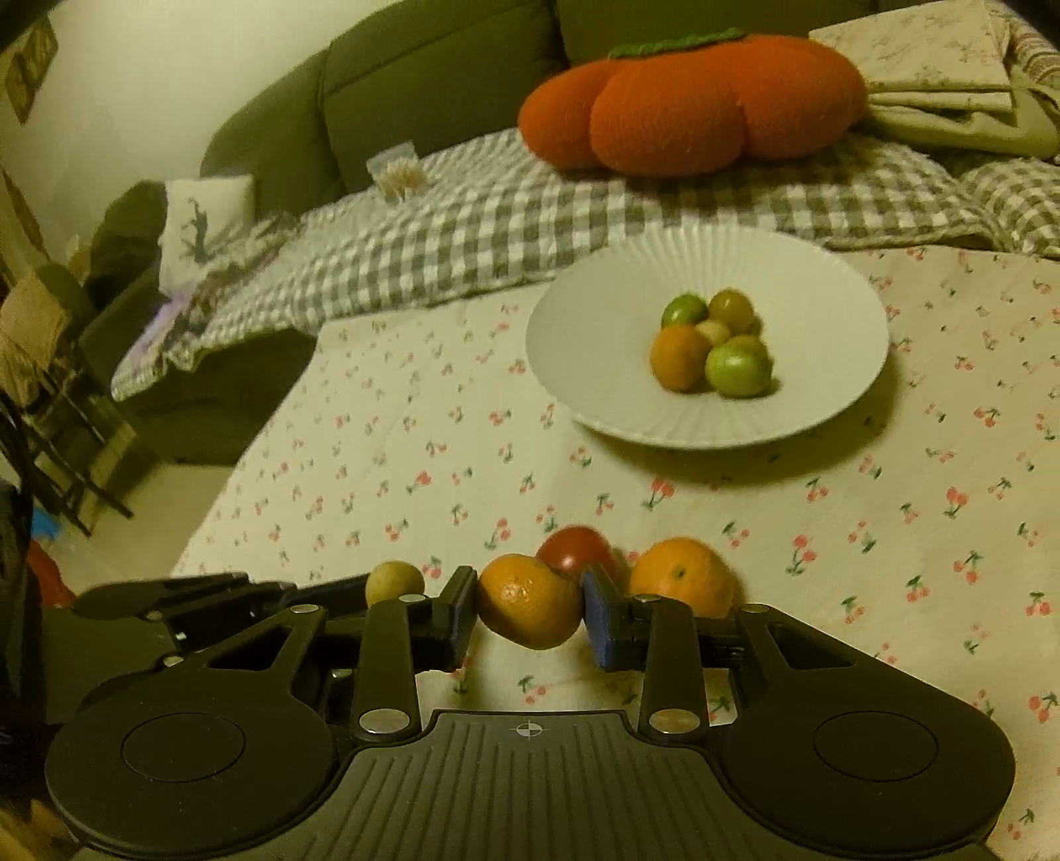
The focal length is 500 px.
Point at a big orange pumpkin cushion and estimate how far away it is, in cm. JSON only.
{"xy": [760, 97], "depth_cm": 27.4}
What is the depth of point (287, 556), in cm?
30.7
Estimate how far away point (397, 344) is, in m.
0.445
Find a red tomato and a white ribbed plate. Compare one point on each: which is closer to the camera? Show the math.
Red tomato: pixel (572, 548), depth ≈ 20.1 cm
White ribbed plate: pixel (590, 330), depth ≈ 30.1 cm
Compare the depths: 20.1 < 30.1
Answer: red tomato
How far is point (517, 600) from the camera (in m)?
0.125
